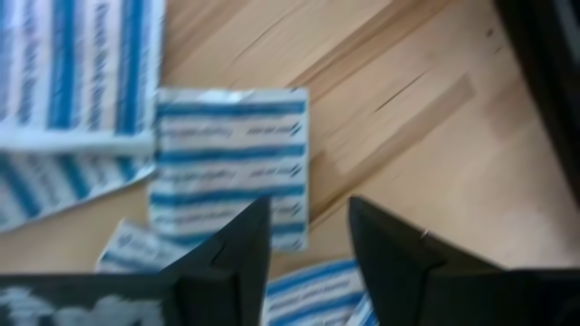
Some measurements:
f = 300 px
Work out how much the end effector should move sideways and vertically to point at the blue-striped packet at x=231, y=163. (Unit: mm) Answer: 32 mm to the left and 17 mm up
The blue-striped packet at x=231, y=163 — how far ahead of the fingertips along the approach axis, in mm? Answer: about 7 mm
